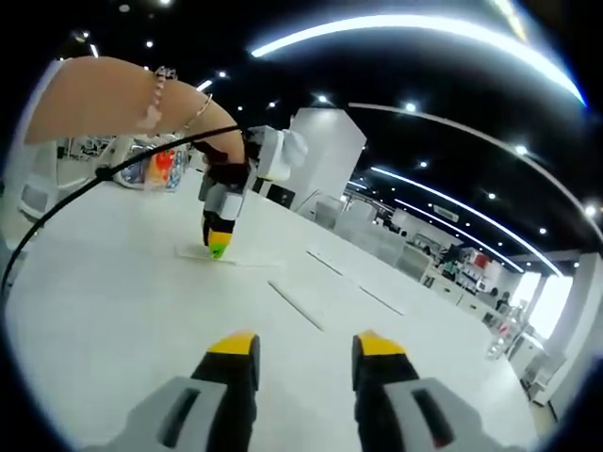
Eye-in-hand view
| camera-nearest of the surface at (194, 322) and the surface at (425, 208) | The surface at (194, 322). |
| the surface at (425, 208) to the surface at (152, 279) straight line | 246 inches. |
| distance from camera to the surface at (152, 279) | 7 inches. |
| range the surface at (194, 322) to the surface at (290, 349) | 4 inches. |
| measured distance the surface at (298, 382) to the surface at (334, 117) | 130 inches. |
| the surface at (321, 213) distance to camera | 108 inches. |
| the surface at (298, 382) camera range | 5 inches. |
| the surface at (334, 117) vs the surface at (290, 349) nearer camera | The surface at (290, 349). |
